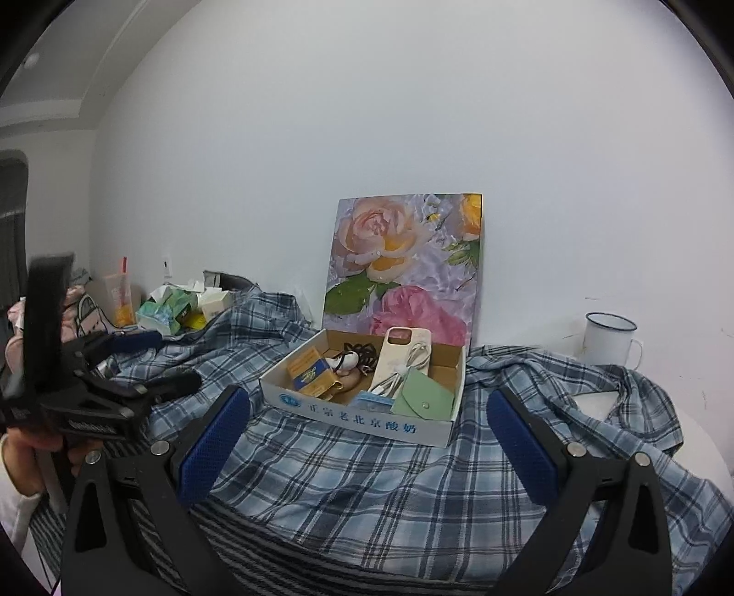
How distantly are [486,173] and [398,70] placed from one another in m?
0.325

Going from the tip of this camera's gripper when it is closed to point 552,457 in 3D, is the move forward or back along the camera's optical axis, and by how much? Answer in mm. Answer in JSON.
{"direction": "back", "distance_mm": 71}

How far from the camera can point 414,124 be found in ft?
1.642

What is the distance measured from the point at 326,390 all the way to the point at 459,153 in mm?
494

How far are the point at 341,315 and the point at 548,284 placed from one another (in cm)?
42.5

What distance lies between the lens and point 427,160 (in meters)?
0.511

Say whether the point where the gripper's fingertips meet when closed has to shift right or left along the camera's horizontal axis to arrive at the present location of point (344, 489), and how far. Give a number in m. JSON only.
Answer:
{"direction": "left", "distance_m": 0.021}

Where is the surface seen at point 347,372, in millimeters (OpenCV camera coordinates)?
(-26, 92, 386)

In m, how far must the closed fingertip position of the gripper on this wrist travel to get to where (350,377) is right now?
0.264

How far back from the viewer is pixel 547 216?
445 mm

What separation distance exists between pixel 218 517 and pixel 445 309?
43.9 cm

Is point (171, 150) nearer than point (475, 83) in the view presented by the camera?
No

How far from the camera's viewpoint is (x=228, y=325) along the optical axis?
515mm

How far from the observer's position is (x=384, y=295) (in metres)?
0.523

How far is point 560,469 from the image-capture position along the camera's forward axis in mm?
54

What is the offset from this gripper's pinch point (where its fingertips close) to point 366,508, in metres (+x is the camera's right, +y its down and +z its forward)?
(-0.001, 0.131, 0.061)

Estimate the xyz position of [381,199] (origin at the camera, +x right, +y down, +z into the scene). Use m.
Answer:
(0.030, -0.215, 0.538)

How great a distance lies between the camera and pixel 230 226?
0.757m

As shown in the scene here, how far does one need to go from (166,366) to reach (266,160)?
57.3cm

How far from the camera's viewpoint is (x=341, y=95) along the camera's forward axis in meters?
0.541

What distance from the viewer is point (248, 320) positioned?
531mm

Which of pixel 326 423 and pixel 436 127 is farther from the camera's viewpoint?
pixel 436 127

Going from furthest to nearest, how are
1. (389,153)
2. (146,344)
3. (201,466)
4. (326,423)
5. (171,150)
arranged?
(171,150), (389,153), (326,423), (146,344), (201,466)

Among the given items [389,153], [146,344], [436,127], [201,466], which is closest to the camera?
[201,466]

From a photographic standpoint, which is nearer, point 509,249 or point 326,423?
point 326,423

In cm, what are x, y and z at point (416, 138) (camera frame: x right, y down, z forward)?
(10.4, -35.1, 50.7)

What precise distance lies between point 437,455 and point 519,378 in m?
0.162
